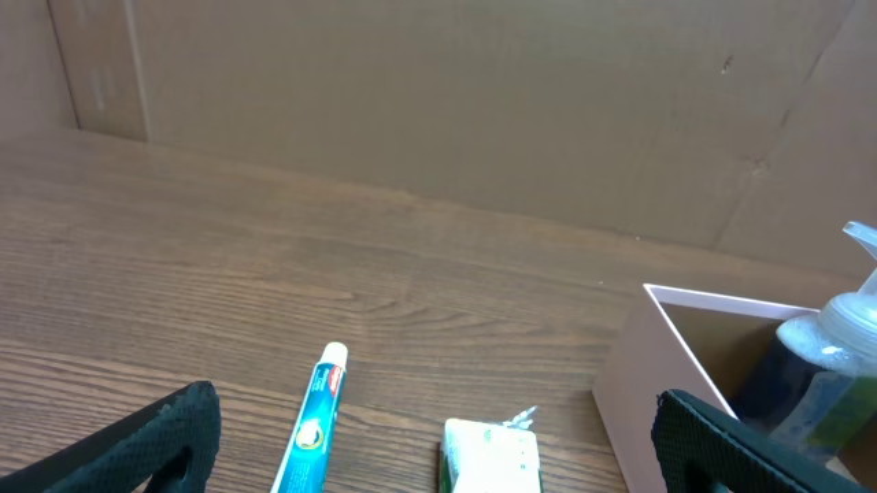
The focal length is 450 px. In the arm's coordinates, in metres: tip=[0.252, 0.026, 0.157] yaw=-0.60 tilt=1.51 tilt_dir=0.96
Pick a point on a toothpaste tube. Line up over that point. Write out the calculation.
Toothpaste tube: pixel (299, 458)
Where the gripper would land: below the image
Offset right in the image ≈ -0.048 m
Offset up in the image ≈ 0.087 m
Image right, in the arm's axes = (cos(yaw), sin(yaw)) = (cos(-0.60), sin(-0.60)) = (0.825, -0.565)
Image up, in the arm's axes = (-sin(yaw), cos(yaw)) = (0.565, 0.825)
Move = offset right × image right + offset up × image up = -0.048 × (0.825, -0.565) + 0.087 × (0.565, 0.825) = (0.010, 0.099) m
Target = tip + move = (0.252, 0.026) + (0.010, 0.099) = (0.262, 0.125) m
Distance to move = √(0.010² + 0.099²) = 0.100 m
Lined up before moving (within 0.02 m)? 0.100 ≥ 0.02, so no
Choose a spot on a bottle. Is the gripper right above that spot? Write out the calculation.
Bottle: pixel (805, 399)
Where the gripper would land: below the image
Offset right in the image ≈ 0.253 m
Offset up in the image ≈ 0.130 m
Image right, in the arm's axes = (cos(yaw), sin(yaw)) = (cos(-0.60), sin(-0.60)) = (0.825, -0.565)
Image up, in the arm's axes = (-sin(yaw), cos(yaw)) = (0.565, 0.825)
Move = offset right × image right + offset up × image up = 0.253 × (0.825, -0.565) + 0.130 × (0.565, 0.825) = (0.282, -0.036) m
Target = tip + move = (0.252, 0.026) + (0.282, -0.036) = (0.534, -0.010) m
Distance to move = √(0.282² + (-0.036)²) = 0.284 m
Lined up (within 0.02 m)? 0.284 ≥ 0.02, so no
